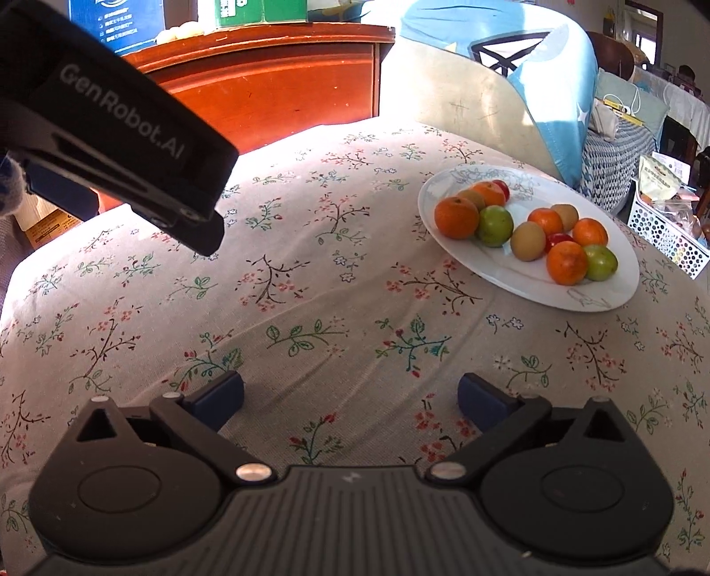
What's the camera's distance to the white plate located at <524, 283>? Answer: 19.3cm
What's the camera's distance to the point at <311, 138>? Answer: 40.2cm
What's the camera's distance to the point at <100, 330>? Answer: 17.8cm
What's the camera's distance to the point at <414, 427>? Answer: 14.0cm
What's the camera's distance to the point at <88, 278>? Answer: 21.7cm
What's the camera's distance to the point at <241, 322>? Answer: 18.7cm
